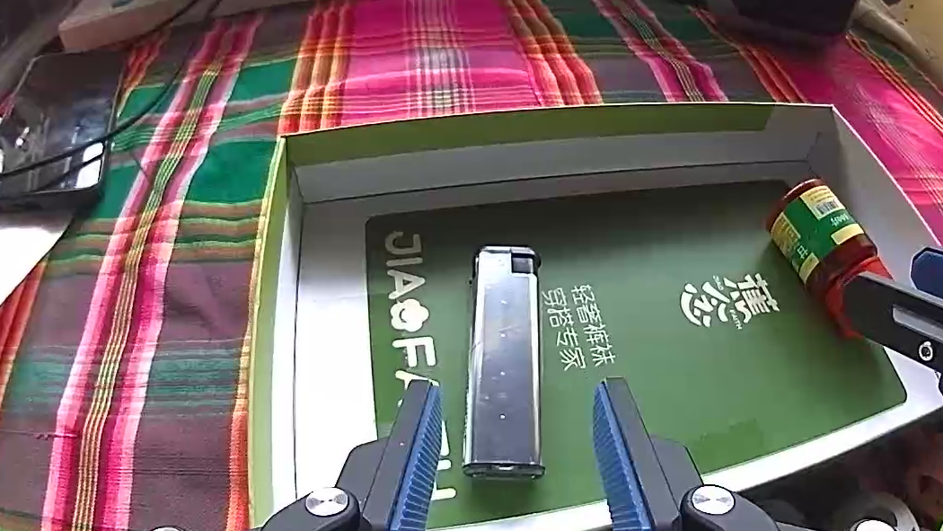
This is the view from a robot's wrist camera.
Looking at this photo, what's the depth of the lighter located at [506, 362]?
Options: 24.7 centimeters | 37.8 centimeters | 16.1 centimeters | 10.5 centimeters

16.1 centimeters

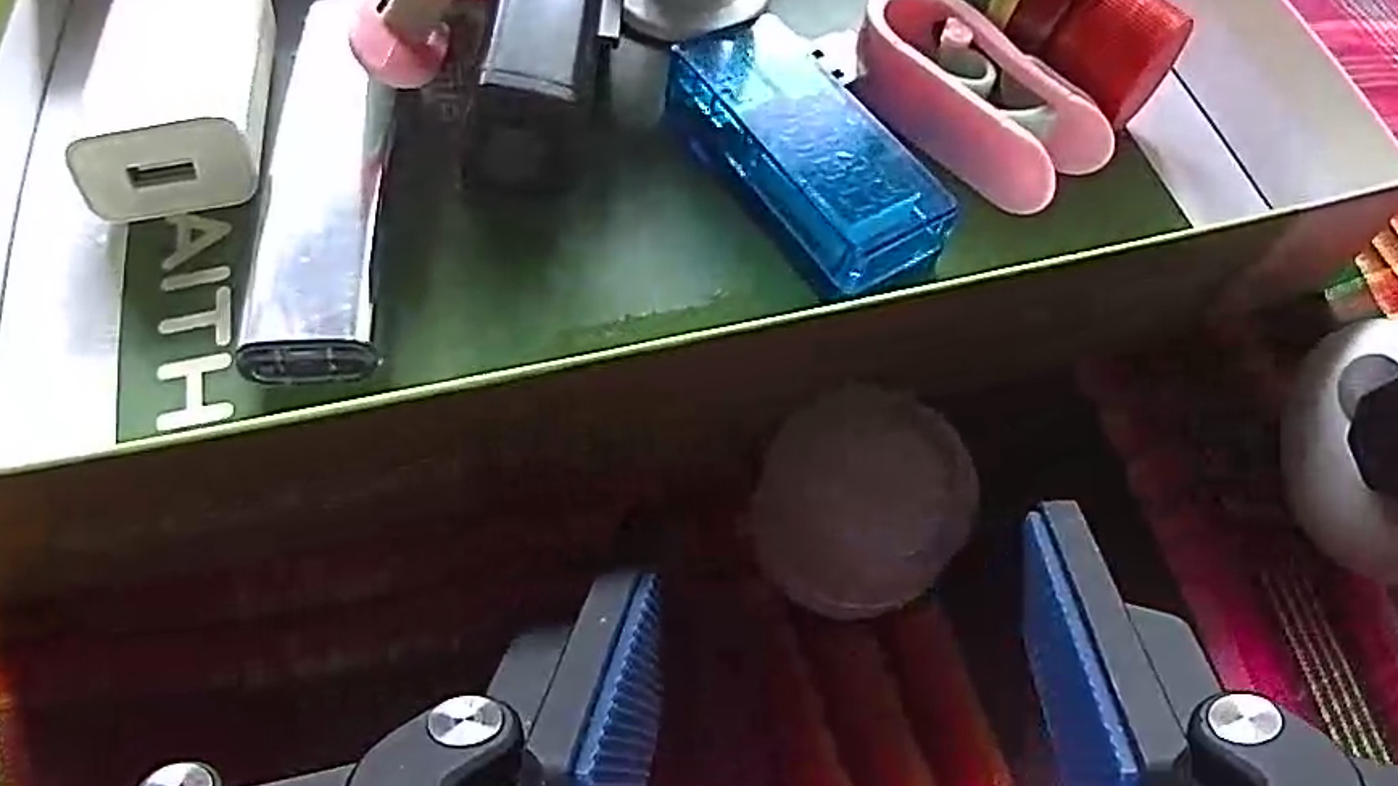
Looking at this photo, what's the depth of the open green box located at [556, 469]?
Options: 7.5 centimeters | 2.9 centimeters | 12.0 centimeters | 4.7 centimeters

12.0 centimeters

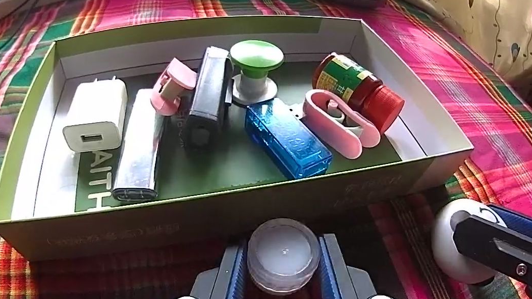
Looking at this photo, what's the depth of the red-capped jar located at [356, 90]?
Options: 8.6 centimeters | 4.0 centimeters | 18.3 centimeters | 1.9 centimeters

18.3 centimeters

